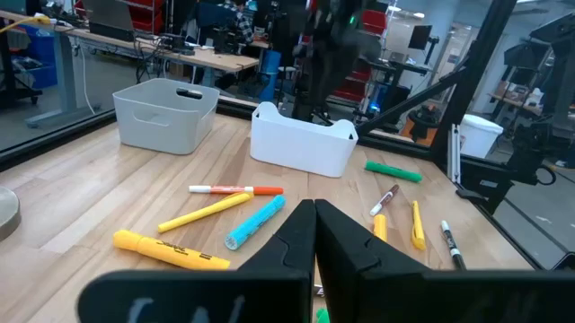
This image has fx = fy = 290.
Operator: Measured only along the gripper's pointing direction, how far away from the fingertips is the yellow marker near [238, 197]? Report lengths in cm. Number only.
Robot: 26.6
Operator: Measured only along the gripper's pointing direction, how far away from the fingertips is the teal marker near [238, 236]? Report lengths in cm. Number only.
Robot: 18.1
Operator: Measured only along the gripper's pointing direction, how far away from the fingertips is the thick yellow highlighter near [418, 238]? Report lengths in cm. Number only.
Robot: 24.8
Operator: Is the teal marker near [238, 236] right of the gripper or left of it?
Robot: left
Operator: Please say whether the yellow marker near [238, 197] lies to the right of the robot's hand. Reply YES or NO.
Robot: NO
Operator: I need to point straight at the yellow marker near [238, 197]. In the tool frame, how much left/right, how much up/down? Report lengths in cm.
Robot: left 8.2 and down 12.6
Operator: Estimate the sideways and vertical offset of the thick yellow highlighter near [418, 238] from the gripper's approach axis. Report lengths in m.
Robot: right 0.167 and down 0.178
